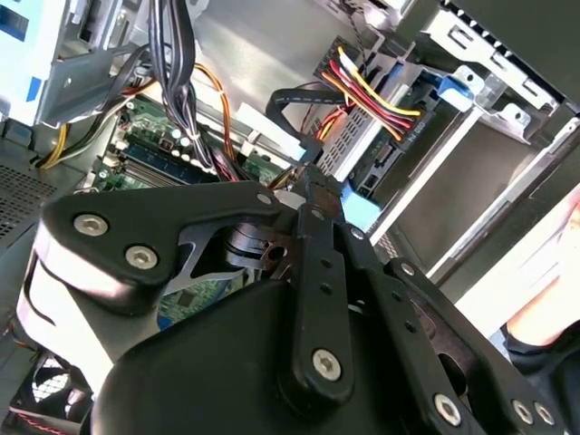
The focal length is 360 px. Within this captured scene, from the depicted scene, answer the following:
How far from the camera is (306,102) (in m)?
0.218

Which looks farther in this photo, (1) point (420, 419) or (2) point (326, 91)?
(2) point (326, 91)

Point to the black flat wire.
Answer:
(288, 99)

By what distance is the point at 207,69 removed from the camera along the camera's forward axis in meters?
0.291

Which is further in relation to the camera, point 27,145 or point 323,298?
point 27,145

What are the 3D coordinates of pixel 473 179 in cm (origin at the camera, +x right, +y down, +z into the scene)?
(13.0, -2.5, 25.0)

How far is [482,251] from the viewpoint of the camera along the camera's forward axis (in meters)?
0.205

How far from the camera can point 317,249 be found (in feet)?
0.315

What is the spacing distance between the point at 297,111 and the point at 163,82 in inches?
5.36

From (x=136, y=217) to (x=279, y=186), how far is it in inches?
8.53

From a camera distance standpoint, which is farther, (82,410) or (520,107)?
(82,410)

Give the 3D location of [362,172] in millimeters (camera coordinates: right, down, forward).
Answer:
(42, -24, 203)

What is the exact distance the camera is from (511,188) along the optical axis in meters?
0.194

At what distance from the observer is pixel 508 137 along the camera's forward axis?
231 millimetres

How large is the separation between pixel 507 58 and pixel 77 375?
15.33 inches

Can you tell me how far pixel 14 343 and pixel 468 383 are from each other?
0.364 m

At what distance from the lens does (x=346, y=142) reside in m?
0.223

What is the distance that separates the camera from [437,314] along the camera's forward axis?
0.103m
